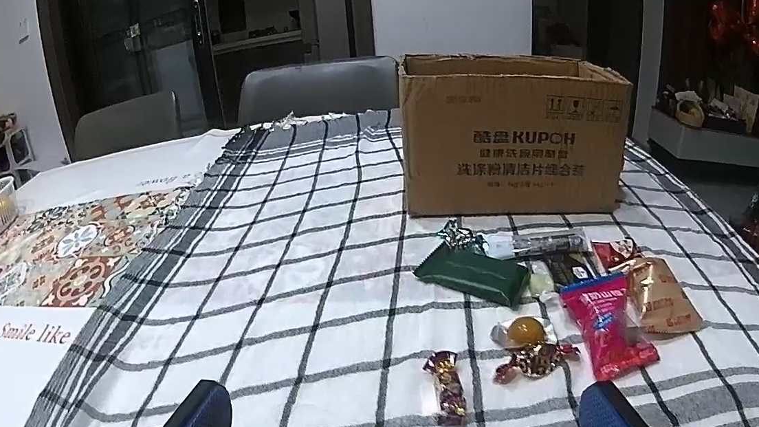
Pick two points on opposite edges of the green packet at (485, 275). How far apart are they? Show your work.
True size: about 9.0 cm
Edges: (426, 258), (524, 287)
Size in the image = sqrt((524 - 426)^2 + (287 - 258)^2) = 102 px
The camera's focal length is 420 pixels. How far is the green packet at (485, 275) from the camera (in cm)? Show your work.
Depth = focal length * true size / size in the image = 420 * 9.0 / 102 = 37.1 cm
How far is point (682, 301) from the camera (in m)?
0.281
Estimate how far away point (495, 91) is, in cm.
36.4
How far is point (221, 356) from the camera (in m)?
0.298
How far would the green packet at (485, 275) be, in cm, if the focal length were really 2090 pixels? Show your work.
Depth = focal length * true size / size in the image = 2090 * 9.0 / 102 = 184.4 cm
